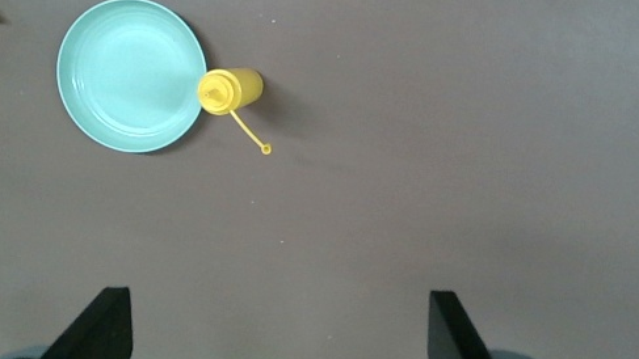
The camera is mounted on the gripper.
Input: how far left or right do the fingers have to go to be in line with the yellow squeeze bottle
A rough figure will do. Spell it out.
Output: left eight centimetres
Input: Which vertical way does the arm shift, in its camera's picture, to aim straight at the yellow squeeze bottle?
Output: up
